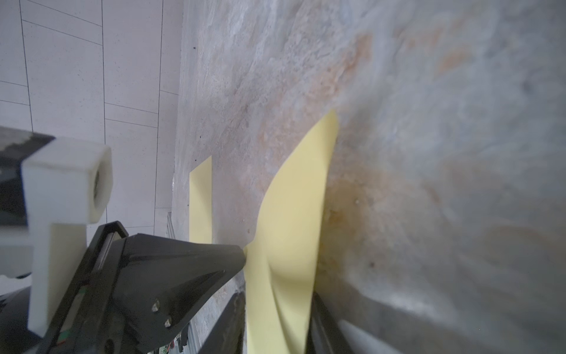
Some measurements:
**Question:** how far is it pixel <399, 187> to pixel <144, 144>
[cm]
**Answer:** 70.2 cm

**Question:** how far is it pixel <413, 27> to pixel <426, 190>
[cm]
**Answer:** 4.9 cm

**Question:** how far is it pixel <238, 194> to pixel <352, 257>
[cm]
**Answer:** 12.0 cm

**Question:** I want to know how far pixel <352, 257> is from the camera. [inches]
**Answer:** 3.2 in

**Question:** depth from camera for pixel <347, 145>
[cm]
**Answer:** 8.5 cm

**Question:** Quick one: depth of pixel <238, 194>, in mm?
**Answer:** 181 mm

